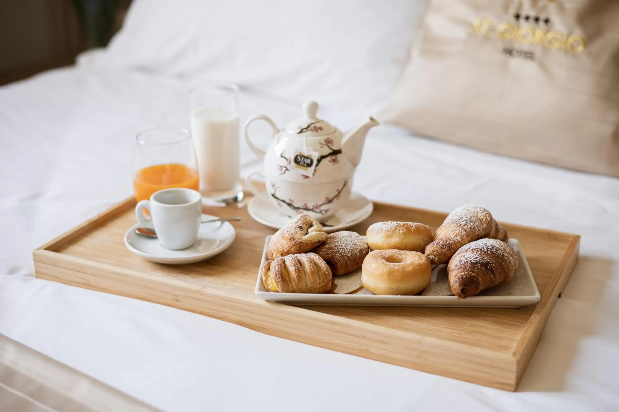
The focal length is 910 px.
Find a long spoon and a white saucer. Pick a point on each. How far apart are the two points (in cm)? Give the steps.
Long spoon: pixel (154, 233), depth ≈ 100.8 cm
White saucer: pixel (331, 224), depth ≈ 105.1 cm
Difference across the image ≈ 19.8 cm
Depth difference = 105.1 − 100.8 = 4.3 cm
Distance = √(difference across the image² + depth difference²) = √(19.8² + 4.3²) = 20.3 cm
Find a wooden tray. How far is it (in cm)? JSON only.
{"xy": [326, 328], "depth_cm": 84.6}
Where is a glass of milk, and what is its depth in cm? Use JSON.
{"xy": [216, 139], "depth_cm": 113.2}
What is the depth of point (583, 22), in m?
1.220
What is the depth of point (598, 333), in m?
0.872
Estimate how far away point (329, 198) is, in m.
1.036
